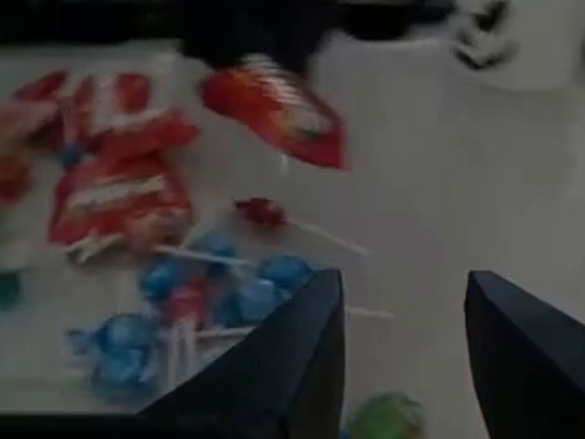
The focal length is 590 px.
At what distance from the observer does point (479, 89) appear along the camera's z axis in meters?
0.491

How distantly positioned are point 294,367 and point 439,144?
380 millimetres

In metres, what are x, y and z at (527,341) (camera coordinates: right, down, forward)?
(0.031, 0.016, 0.076)

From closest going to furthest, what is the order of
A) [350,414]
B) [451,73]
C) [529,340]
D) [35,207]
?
[529,340]
[350,414]
[35,207]
[451,73]

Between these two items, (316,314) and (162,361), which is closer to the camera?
(316,314)

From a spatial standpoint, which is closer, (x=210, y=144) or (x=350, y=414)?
(x=350, y=414)

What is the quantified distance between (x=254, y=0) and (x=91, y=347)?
0.175 metres

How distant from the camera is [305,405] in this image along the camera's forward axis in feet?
0.227

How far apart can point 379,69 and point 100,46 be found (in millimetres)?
261

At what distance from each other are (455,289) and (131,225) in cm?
18.5

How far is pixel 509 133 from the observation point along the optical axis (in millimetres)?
437

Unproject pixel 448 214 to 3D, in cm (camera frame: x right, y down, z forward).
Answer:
(9.9, -0.3, 36.5)

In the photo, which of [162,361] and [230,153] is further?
[230,153]

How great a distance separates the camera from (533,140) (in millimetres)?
427

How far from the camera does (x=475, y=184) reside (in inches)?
15.26

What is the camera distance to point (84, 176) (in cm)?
37.8

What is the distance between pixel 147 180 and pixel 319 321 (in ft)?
1.015

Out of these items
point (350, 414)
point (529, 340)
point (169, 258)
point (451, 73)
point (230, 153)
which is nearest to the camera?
point (529, 340)

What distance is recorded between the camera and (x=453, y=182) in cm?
39.0

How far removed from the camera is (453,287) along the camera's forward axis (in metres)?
0.316

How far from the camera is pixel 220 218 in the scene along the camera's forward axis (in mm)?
370

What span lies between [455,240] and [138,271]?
182mm

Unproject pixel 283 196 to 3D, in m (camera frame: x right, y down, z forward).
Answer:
(-0.005, -0.015, 0.384)
